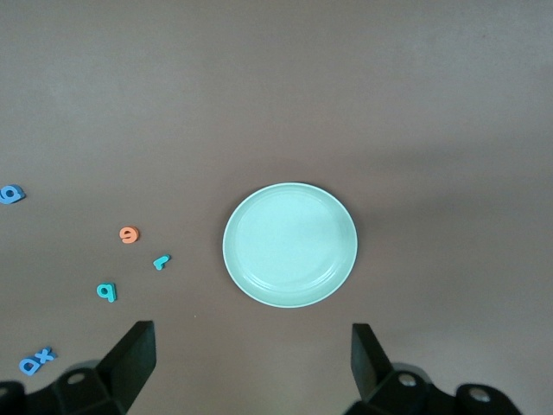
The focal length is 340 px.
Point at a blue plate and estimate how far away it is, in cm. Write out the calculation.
Pixel: (290, 237)
Opposite edges: (223, 245), (357, 245)
Span in the image = 357 - 223 = 134 px
Physical span ≈ 19.9 cm
Depth = focal length * physical span / span in the image = 340 * 19.9 / 134 = 50.5 cm
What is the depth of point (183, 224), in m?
0.506
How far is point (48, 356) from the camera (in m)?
0.559
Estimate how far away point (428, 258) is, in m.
0.529
